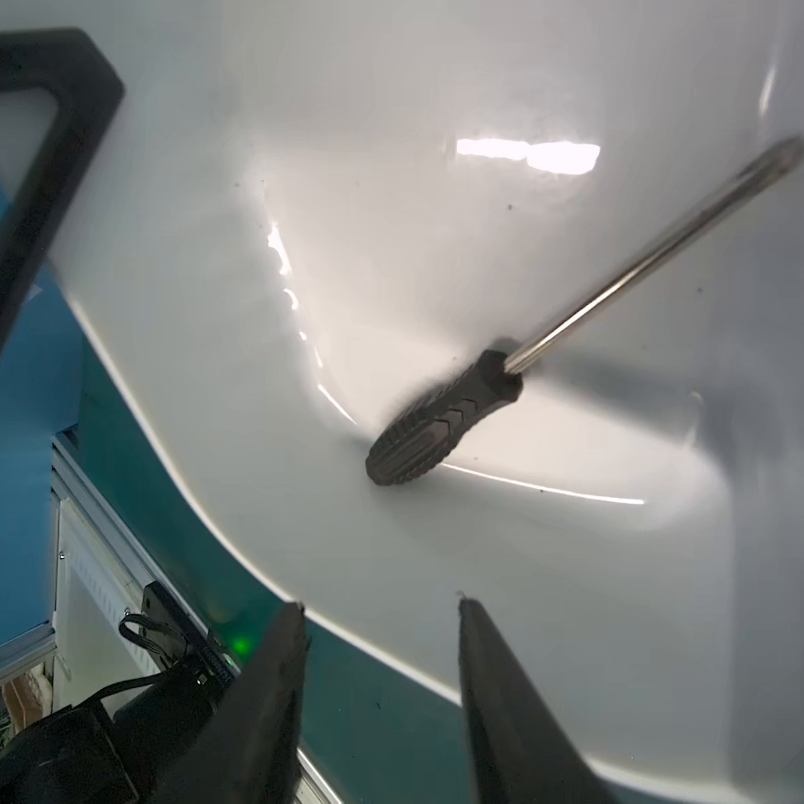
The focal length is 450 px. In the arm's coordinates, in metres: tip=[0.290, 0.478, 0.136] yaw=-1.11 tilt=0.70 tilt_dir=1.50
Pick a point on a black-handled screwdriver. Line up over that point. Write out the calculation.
Black-handled screwdriver: pixel (418, 439)
Spot straight below the gripper: (502, 538)
Gap right in the picture: about -0.026 m
Gap up in the picture: about 0.029 m
Picture right, in the arm's axes = (cos(yaw), sin(yaw)) = (cos(-1.11), sin(-1.11)) = (0.445, -0.896)
Picture up, in the arm's axes = (-sin(yaw), cos(yaw)) = (0.896, 0.445)
Move = gap right * picture right + gap up * picture up = -0.026 * (0.445, -0.896) + 0.029 * (0.896, 0.445) = (0.014, 0.036) m
Goal = tip + move = (0.290, 0.478) + (0.014, 0.036) = (0.304, 0.514) m
Distance to move = sqrt(0.014^2 + 0.036^2) = 0.039 m
Lined up already (within 0.02 m)? 0.039 >= 0.02, so no
